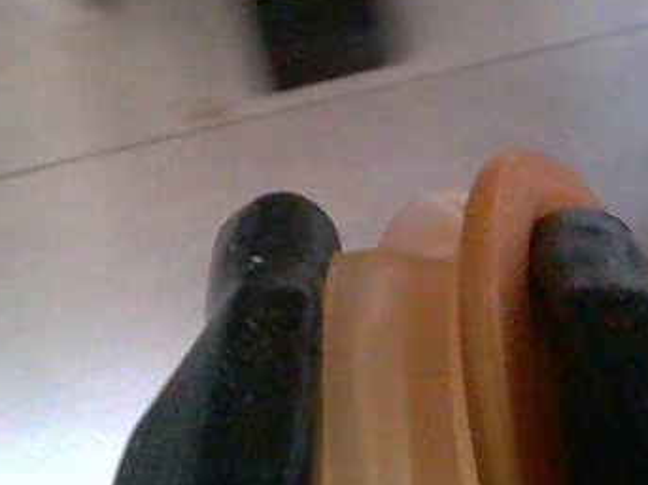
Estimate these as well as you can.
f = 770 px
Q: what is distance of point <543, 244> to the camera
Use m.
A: Approximately 0.086 meters.
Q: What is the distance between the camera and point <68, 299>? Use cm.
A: Approximately 60.2 centimeters.
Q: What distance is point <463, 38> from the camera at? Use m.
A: Approximately 0.598 meters.
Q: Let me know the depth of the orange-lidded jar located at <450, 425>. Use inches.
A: Approximately 3.0 inches.
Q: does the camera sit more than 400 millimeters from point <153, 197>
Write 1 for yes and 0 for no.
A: 1
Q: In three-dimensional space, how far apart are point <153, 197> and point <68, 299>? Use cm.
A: Approximately 10.2 centimeters.
